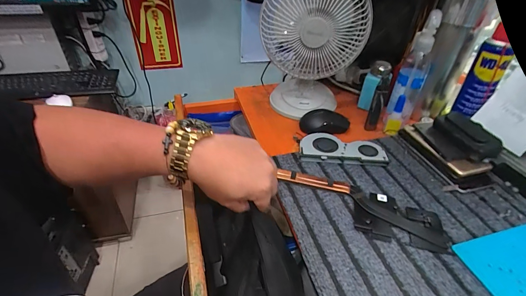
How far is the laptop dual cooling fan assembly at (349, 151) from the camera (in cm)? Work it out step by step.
Edges: (299, 147), (385, 152)
True span: about 16.0 cm
Span in pixels = sqrt((385 - 299)^2 + (152 - 147)^2) = 86 px
Focal length: about 280 px
Depth = focal length * true span / span in pixels = 280 * 16.0 / 86 = 52.1 cm
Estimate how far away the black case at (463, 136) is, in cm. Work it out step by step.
Edges: (439, 116), (495, 158)
True span: about 12.0 cm
Span in pixels = sqrt((495 - 439)^2 + (158 - 116)^2) = 70 px
Depth = focal length * true span / span in pixels = 280 * 12.0 / 70 = 48.0 cm
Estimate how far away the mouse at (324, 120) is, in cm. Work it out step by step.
Edges: (299, 121), (349, 121)
True span: about 10.3 cm
Span in pixels = 349 - 299 = 50 px
Depth = focal length * true span / span in pixels = 280 * 10.3 / 50 = 57.7 cm
